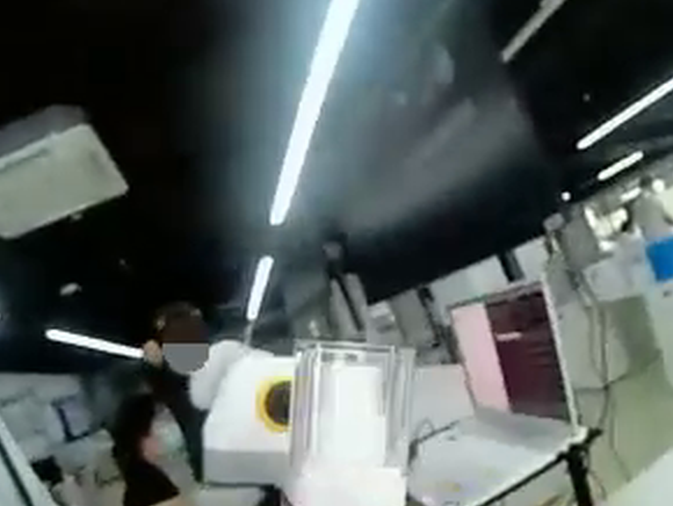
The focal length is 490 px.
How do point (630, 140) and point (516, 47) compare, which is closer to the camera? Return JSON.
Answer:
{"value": "point (516, 47)"}
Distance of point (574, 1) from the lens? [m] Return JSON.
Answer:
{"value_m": 2.83}
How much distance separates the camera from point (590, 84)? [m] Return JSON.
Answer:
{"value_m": 3.90}
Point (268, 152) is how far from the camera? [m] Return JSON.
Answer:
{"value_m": 3.42}
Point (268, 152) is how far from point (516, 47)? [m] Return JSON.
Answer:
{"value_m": 1.92}
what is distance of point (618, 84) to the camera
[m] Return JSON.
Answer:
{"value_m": 3.92}
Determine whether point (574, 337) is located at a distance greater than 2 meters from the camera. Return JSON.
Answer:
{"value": true}
